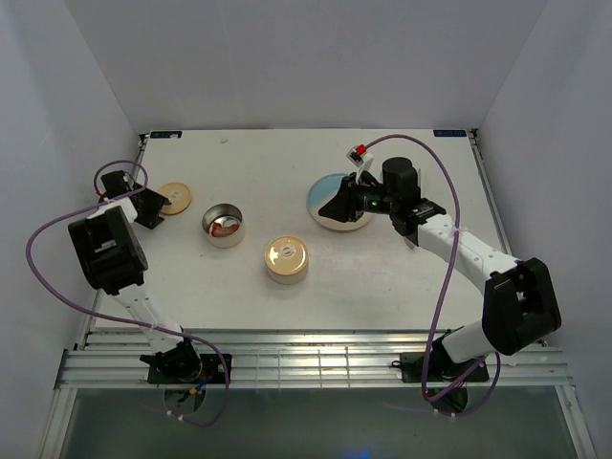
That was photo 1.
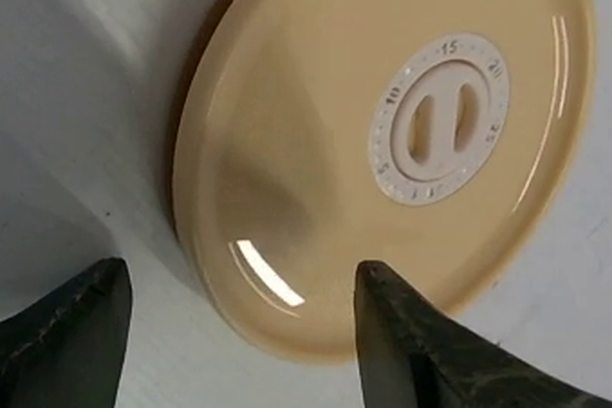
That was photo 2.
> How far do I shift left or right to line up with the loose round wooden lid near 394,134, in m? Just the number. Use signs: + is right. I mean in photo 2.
+0.035
